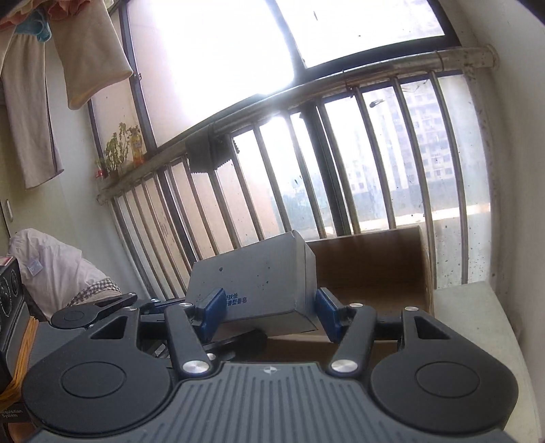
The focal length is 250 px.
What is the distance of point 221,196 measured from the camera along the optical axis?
937 millimetres

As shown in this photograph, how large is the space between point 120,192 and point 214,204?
700 mm

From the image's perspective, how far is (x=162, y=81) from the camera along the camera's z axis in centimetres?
98.2

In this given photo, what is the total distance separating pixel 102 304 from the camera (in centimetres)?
16.0

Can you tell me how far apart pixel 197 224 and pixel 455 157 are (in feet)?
3.262

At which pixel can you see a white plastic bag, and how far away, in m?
(55, 269), 0.460 m

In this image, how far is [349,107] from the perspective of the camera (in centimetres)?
64.9

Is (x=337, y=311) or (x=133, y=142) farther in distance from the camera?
(x=133, y=142)

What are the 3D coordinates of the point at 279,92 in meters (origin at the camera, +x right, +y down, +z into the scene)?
(0.027, -0.424, 0.694)

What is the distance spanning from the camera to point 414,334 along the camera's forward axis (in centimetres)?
6.6

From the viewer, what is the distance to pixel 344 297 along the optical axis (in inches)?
18.28

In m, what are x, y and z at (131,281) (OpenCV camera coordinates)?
(-0.926, 0.333, 1.499)

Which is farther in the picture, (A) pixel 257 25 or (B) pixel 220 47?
(B) pixel 220 47

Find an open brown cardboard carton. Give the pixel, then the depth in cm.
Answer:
[371,266], 45.4 cm

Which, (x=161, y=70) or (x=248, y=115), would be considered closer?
(x=248, y=115)

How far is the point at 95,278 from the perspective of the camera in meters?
0.527

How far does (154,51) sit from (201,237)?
983 mm

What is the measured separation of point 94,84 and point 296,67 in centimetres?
60.3

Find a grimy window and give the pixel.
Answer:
(218,55)

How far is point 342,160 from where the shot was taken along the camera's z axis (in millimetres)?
710
